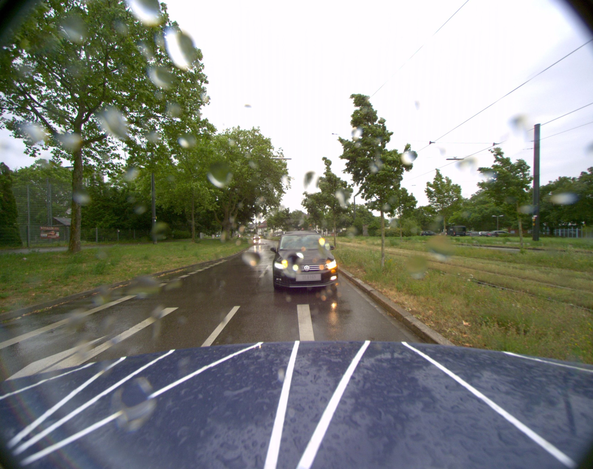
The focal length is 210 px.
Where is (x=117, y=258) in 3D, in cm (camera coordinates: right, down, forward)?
(-932, 110, 1080)

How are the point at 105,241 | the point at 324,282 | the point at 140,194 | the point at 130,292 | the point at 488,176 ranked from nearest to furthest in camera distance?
the point at 324,282
the point at 130,292
the point at 488,176
the point at 105,241
the point at 140,194

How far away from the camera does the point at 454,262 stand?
10.0 m

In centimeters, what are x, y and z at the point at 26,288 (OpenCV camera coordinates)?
(-736, 140, 565)

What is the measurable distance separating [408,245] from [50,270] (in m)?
22.5

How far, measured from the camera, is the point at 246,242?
32518 millimetres

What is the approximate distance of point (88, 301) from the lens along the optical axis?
5.75m

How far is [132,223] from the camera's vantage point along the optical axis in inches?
905

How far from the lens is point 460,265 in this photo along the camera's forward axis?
30.6 ft

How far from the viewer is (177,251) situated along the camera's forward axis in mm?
15524

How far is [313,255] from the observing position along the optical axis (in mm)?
6033

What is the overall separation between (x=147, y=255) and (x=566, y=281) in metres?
18.4

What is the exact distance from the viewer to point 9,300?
4960 millimetres

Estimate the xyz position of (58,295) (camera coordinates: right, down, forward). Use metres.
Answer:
(-6.46, 1.59, 5.63)

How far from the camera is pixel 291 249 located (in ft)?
24.7

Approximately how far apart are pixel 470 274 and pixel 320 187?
31.0ft

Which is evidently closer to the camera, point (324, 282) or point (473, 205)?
point (324, 282)

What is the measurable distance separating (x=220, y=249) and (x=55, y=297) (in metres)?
14.7

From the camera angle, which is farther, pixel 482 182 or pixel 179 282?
pixel 482 182

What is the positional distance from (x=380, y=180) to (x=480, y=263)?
753 centimetres

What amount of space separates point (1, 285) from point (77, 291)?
1.54 metres

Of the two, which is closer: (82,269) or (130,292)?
(130,292)

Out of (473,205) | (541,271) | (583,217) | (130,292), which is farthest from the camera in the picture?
(473,205)
